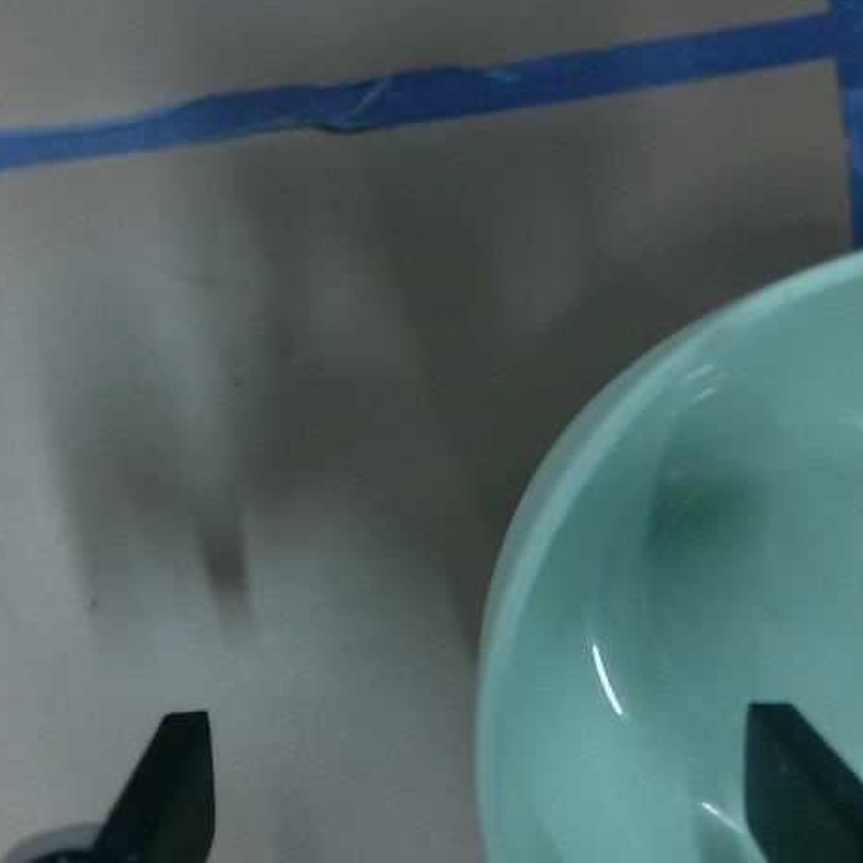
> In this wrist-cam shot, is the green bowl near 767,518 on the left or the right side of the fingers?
right
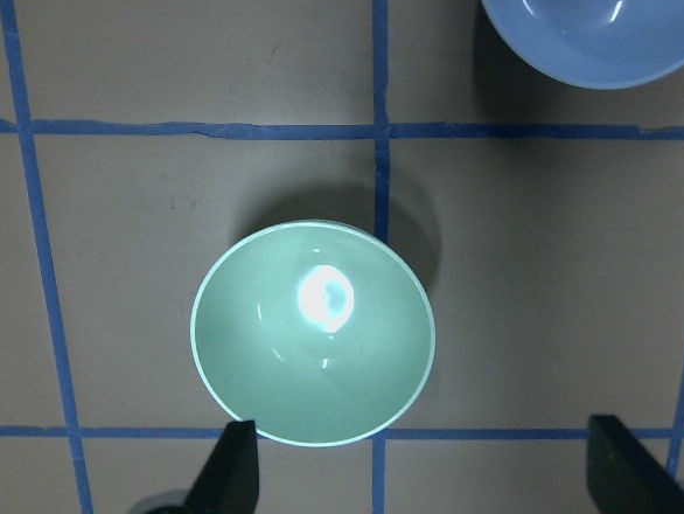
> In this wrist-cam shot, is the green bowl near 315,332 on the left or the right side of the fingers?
left
